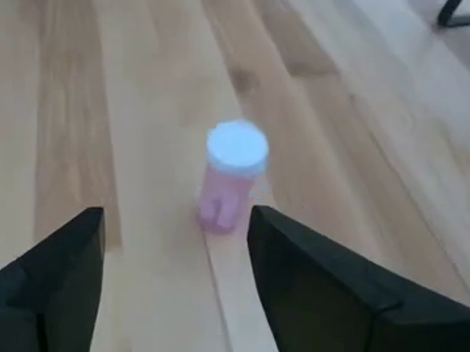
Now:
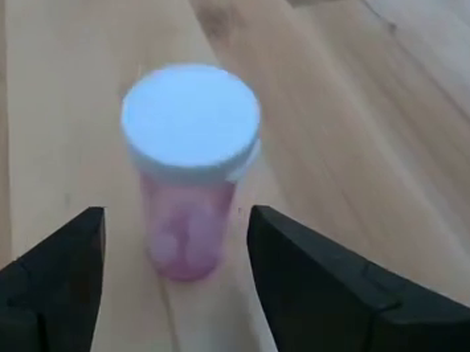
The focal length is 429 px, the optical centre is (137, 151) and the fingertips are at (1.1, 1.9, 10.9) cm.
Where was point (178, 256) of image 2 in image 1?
[214, 218]
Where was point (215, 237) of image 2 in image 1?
[239, 207]
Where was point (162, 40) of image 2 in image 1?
[205, 88]
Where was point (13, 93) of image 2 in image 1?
[112, 115]
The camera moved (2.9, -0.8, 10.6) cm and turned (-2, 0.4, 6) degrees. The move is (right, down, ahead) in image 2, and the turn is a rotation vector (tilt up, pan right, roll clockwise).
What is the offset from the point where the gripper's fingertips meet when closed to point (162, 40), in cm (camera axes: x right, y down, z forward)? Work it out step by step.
Same point in image 1: (205, 88)
Lens distortion: small
Corrected for the turn = (205, 88) rotated by (2, -0.4, -6) degrees = (195, 66)
Parallax in x = 195 − 162 = 33 px
Pixels from centre = 195 − 137 = 58 px
Depth = (focal length × move right − pixels from centre × move ahead) / parallax = (429 × 2.9 − 58 × 10.6) / 33 = (1244.1 − 614.8) / 33 = 629.3 / 33 = 19.1 cm
Right of the camera = (x − centre x) × depth / focal length = (162 − 137) × 19.1 / 429 = 1.1 cm
Down from the camera = (y − centre y) × depth / focal length = (40 − 151) × 19.1 / 429 = -4.9 cm
Offset = (right, down, depth) − fingertips = (1.1, -4.9, 19.1) − (1.1, 1.9, 10.9) = (0.0, -6.8, 8.2) cm
If I closed now, would that point be between the fingertips? no
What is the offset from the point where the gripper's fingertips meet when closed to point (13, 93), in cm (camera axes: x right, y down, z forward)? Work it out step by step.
Same point in image 1: (112, 115)
Lens distortion: small
Corrected for the turn = (112, 115) rotated by (2, -0.4, -6) degrees = (104, 103)
Parallax in x = 104 − 13 = 91 px
Pixels from centre = 104 − 137 = -33 px
Depth = (focal length × move right − pixels from centre × move ahead) / parallax = (429 × 2.9 − (-33) × 10.6) / 91 = (1244.1 − (-349.8)) / 91 = 1593.9 / 91 = 17.5 cm
Right of the camera = (x − centre x) × depth / focal length = (13 − 137) × 17.5 / 429 = -5.1 cm
Down from the camera = (y − centre y) × depth / focal length = (93 − 151) × 17.5 / 429 = -2.4 cm
Offset = (right, down, depth) − fingertips = (-5.1, -2.4, 17.5) − (1.1, 1.9, 10.9) = (-6.2, -4.3, 6.6) cm
If I closed now, would that point be between the fingertips? no
